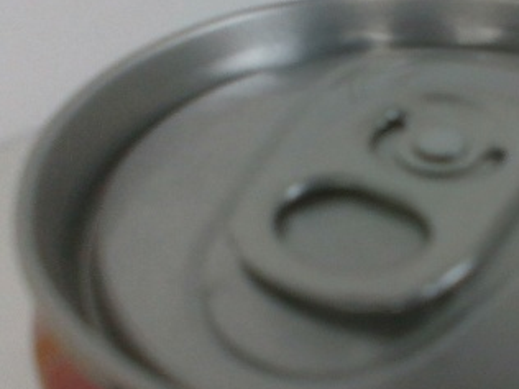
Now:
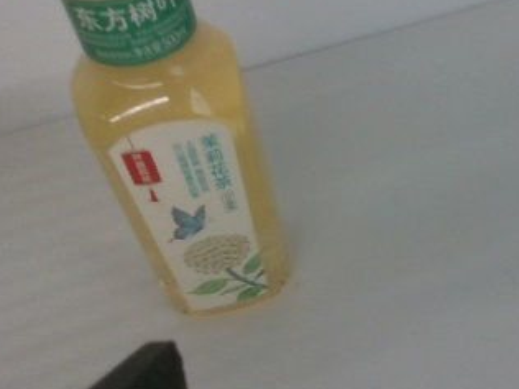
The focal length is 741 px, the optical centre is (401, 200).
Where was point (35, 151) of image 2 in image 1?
out of view
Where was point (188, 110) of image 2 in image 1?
out of view
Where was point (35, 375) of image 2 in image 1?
out of view
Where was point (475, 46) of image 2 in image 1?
hidden
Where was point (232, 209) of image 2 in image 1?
out of view
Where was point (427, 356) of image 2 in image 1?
out of view
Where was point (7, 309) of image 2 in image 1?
out of view
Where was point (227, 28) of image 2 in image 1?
out of view
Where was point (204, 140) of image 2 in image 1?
out of view
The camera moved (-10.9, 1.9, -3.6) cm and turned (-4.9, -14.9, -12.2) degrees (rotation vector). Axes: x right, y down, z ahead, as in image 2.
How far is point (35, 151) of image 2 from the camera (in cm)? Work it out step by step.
Same point in image 1: out of view, so can't triangulate
Depth ≈ 43.9 cm
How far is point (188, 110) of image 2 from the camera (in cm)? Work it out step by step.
Same point in image 1: out of view, so can't triangulate
Depth ≈ 26.2 cm
